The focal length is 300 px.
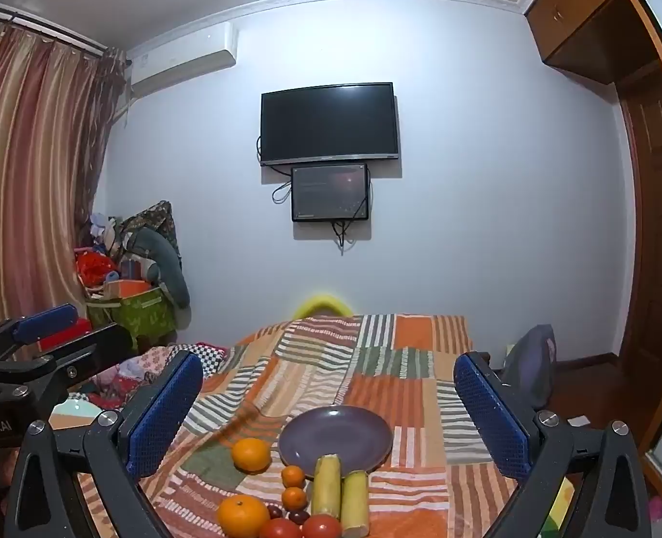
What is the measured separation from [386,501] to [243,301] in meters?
1.511

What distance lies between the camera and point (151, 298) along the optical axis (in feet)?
4.968

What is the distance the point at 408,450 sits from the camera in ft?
1.366

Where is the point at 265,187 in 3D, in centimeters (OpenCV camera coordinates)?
(-36.0, -44.8, 158.3)

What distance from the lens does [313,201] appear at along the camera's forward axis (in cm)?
147.8

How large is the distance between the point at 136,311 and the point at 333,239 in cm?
116.1

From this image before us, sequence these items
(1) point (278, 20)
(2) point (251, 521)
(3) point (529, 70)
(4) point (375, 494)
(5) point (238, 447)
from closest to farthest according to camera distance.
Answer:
1. (2) point (251, 521)
2. (4) point (375, 494)
3. (5) point (238, 447)
4. (3) point (529, 70)
5. (1) point (278, 20)

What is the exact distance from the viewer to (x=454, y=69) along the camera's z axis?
132.9cm

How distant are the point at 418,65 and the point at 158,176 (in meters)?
1.744

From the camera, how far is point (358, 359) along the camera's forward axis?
2.433 feet

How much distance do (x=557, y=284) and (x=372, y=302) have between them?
1.156 meters

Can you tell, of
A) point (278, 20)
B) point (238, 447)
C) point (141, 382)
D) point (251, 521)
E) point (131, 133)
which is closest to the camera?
point (251, 521)

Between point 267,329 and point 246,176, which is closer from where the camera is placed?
point 267,329

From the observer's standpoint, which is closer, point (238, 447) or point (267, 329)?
point (238, 447)

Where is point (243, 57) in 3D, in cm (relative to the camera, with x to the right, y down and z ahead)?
(-54.7, -134.3, 148.7)

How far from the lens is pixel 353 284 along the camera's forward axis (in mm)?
1590

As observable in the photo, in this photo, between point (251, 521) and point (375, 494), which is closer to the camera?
point (251, 521)

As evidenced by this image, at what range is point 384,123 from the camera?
1377mm

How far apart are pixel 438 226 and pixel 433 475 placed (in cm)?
131.4

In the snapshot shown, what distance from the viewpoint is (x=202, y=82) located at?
1545 millimetres

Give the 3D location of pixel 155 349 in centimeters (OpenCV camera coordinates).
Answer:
(-77.1, 35.3, 111.7)

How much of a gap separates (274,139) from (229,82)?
586 mm

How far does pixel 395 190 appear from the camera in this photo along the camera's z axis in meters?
1.489
